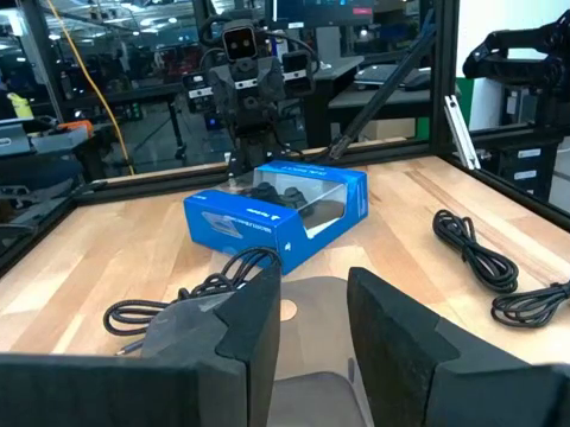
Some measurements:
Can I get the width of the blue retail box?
227 mm.
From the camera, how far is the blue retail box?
466 mm.
